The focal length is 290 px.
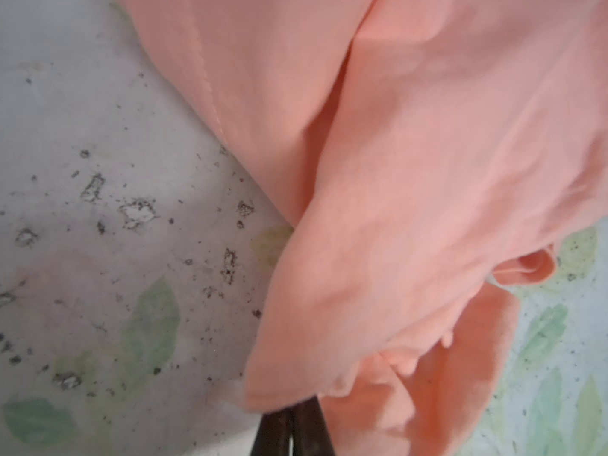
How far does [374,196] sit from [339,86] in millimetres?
35

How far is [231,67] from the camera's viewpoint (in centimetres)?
8.0

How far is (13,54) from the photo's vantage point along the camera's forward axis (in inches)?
3.47

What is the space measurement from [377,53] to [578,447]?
0.223m

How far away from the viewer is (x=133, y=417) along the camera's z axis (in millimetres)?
98

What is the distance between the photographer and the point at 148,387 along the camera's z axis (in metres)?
0.099

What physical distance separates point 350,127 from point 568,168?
94 mm

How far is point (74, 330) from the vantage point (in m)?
0.093

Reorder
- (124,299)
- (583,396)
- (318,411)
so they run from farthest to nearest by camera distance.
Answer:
(583,396)
(124,299)
(318,411)

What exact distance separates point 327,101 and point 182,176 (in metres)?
0.057

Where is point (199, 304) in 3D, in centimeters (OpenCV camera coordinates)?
(-3.8, 2.6, 10.5)

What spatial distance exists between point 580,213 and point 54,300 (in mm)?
188

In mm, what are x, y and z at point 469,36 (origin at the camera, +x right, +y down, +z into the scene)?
(47, -51, 84)

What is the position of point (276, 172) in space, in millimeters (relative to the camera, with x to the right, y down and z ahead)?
(-9, -17, 94)

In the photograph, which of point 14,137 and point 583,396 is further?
point 583,396

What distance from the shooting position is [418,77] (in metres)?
0.077

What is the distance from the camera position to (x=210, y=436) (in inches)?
4.17

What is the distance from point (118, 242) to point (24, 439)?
2.51 inches

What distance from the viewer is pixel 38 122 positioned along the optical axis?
0.090 metres

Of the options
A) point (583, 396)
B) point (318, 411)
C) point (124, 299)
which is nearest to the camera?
point (318, 411)

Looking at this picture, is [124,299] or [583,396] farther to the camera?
[583,396]

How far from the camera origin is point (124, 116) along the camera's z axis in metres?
0.097
